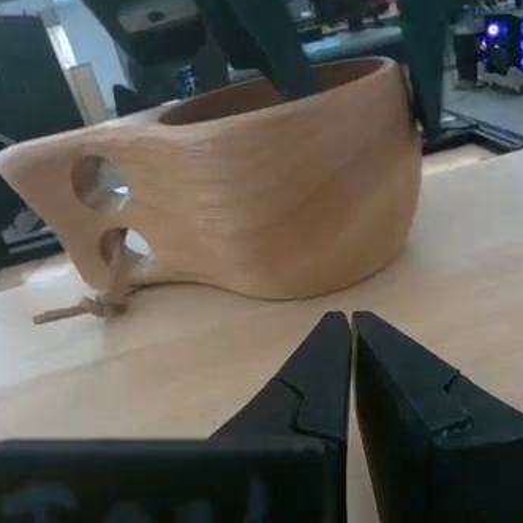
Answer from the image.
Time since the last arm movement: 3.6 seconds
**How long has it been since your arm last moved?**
It has been 3.6 seconds since my arm last moved.

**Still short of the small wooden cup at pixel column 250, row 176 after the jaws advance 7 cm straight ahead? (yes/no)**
no

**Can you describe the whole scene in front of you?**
A cup with a two-holed handle and a short cord tied through it sits on a pale tabletop, with dark gripper jaws in the foreground. Another dark, two-pronged shape reaches down at the cup from above. Behind it is a cluttered room with dark equipment and some blue and purple lights off to the right.

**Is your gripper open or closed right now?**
My gripper looks closed, with the tips of its two jaws together.

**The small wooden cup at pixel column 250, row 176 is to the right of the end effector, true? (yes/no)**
no

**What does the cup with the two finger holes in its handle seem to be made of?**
It seems to be made of wood.

